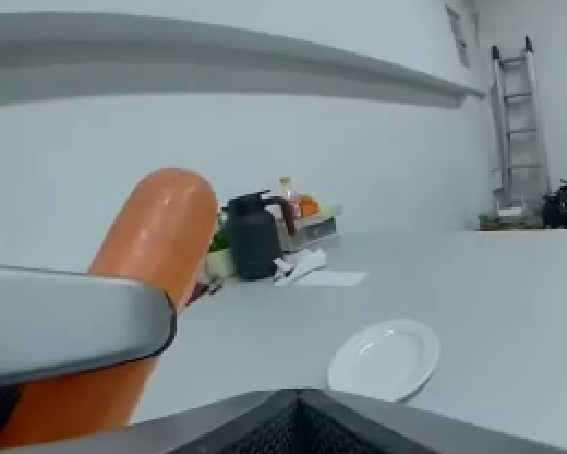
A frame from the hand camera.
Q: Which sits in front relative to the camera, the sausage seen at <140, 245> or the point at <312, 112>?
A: the sausage seen at <140, 245>
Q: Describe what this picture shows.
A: A gripper's view of a white table with a large orange-brown sausage-shaped object close to the camera, a white plate, a dark jug and some other items by a pale wall, and a ladder in the background.
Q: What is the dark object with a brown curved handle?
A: A jug or pitcher
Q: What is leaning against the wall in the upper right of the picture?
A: It is a metal ladder.
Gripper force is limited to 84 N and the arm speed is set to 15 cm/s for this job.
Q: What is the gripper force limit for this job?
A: The gripper force limit is 84 N.
